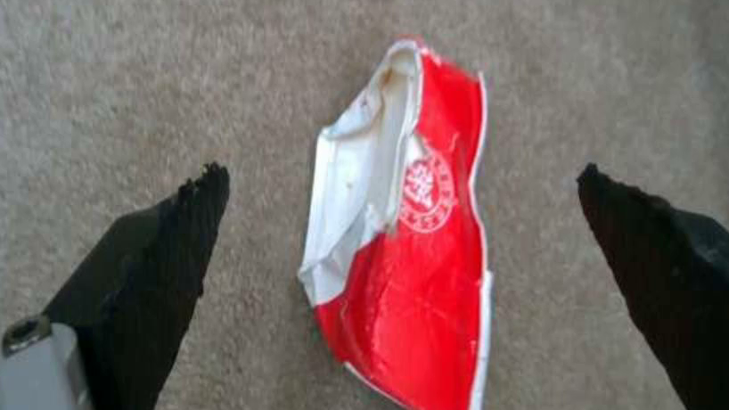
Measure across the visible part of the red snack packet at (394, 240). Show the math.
True span ≈ 9.5 cm
Edge pixels: (305, 237), (485, 245)
Span in pixels = √((485 - 305)² + (245 - 237)²) = 180 px
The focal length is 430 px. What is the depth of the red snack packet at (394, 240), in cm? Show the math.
Distance = focal length × true span / span in pixels = 430 × 9.5 / 180 = 22.7 cm
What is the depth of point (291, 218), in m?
0.23
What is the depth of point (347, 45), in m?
0.28
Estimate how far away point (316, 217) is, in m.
0.23
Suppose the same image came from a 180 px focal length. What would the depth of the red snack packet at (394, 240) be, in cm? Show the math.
Distance = focal length × true span / span in pixels = 180 × 9.5 / 180 = 9.5 cm
